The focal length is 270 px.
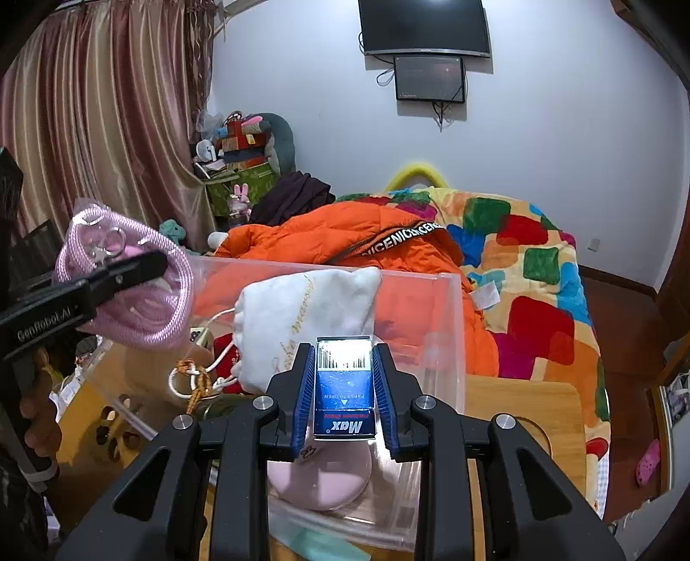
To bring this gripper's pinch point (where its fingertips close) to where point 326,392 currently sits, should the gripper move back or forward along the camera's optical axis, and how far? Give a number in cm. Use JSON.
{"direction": "back", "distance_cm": 2.3}

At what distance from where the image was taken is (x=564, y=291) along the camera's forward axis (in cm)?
43.1

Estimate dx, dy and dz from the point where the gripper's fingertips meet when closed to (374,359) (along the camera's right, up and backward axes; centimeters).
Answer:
(1.4, 0.5, 1.8)

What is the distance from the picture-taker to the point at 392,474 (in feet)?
0.452

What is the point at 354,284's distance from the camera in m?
0.168

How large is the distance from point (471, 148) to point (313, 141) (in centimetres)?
102.8

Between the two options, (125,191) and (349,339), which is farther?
(125,191)

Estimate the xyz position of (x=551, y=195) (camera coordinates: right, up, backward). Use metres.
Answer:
(1.298, 0.559, -1.176)

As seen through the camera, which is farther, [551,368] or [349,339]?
[551,368]

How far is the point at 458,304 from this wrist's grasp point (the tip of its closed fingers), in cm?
7.7

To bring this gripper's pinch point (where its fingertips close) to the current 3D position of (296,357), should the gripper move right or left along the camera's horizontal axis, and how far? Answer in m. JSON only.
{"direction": "left", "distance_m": 0.019}

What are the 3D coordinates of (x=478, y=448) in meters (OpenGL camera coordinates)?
(0.042, -0.048, -0.061)

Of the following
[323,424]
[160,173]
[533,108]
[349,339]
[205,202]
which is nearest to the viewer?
[323,424]

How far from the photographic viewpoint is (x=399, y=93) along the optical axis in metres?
1.190

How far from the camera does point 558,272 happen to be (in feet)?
1.467

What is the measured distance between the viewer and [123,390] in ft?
0.637

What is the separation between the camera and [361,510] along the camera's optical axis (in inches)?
4.71

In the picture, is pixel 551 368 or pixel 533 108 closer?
pixel 551 368

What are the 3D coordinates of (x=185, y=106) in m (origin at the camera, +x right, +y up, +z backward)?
(-1.146, 1.338, -1.390)

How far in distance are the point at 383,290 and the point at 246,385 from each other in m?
0.113

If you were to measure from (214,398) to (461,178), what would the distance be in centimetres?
167.4

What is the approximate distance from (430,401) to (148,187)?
203.8 centimetres

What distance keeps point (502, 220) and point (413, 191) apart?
397 mm

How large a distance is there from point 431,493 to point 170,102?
2.172 meters

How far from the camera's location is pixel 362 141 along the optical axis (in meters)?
1.512

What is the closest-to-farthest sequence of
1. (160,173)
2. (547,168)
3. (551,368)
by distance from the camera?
1. (551,368)
2. (547,168)
3. (160,173)

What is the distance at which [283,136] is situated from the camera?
157.8cm
